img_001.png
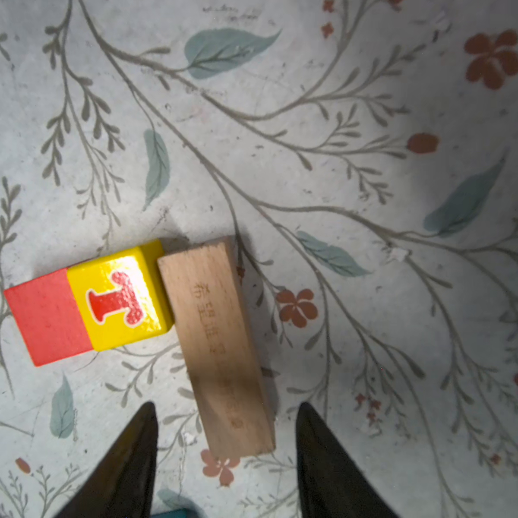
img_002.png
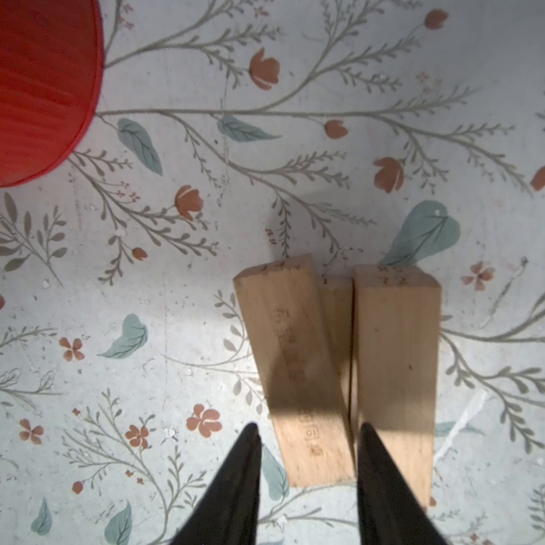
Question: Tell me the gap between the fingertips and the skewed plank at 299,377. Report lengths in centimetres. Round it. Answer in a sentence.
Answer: The skewed plank at 299,377 is located 2 cm from the end effector's fingertips.

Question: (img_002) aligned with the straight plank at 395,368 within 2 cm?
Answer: no

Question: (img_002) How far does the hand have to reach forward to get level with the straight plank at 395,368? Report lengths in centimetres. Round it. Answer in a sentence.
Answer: Along the gripper's pointing direction, the straight plank at 395,368 lies ahead of the fingertips by 1 cm.

